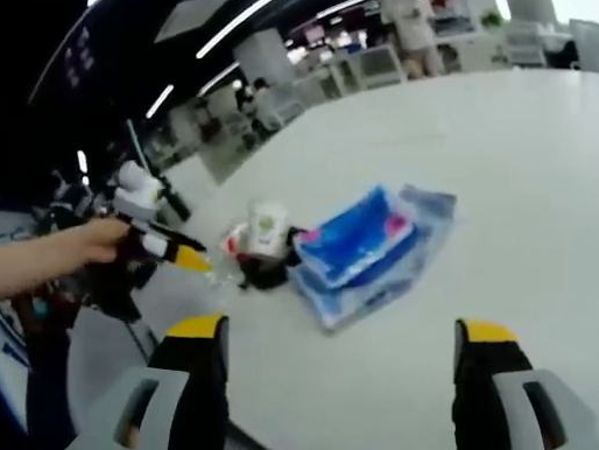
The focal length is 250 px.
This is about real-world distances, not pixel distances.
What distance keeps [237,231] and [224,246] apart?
1.33 inches

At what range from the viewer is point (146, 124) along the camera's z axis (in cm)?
409.3

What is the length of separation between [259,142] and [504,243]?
4405mm

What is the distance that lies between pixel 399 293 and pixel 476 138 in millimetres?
351

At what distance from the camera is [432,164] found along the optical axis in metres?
0.365

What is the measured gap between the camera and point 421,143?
0.433 m

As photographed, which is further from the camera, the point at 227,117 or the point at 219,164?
the point at 227,117

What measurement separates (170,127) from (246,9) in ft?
9.081

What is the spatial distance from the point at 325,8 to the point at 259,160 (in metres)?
4.648

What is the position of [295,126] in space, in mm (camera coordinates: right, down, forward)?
(-26, -420, 1002)

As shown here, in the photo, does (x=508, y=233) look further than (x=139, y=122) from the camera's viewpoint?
No

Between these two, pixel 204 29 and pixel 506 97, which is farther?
pixel 204 29

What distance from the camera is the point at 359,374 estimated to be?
0.195 meters

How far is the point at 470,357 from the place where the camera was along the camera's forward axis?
6.0 cm

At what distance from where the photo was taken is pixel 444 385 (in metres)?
0.147

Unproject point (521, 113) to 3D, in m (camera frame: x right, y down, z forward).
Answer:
(0.479, -0.245, 0.335)

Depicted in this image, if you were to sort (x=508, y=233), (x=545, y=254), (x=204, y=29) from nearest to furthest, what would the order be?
(x=545, y=254) → (x=508, y=233) → (x=204, y=29)

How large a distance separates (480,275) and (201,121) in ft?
18.234

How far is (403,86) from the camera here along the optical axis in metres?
0.811

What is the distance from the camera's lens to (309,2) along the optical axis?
3337 mm

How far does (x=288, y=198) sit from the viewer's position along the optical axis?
0.517m

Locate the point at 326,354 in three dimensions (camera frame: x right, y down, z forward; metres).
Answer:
(0.024, 0.133, 0.227)

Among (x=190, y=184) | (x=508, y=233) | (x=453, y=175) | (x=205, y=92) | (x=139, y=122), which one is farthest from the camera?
(x=205, y=92)
